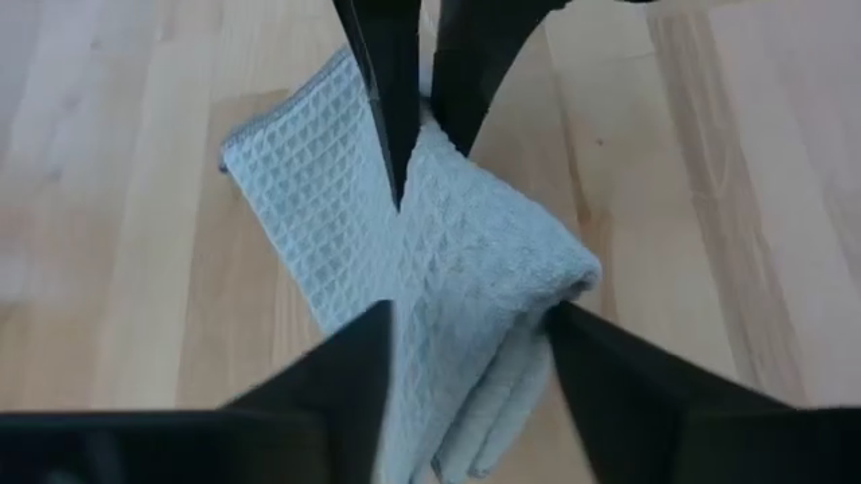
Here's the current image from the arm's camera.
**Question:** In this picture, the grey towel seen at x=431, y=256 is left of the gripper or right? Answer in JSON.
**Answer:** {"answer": "left"}

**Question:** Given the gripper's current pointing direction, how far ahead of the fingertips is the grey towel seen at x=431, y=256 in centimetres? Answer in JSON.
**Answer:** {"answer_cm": 1.4}

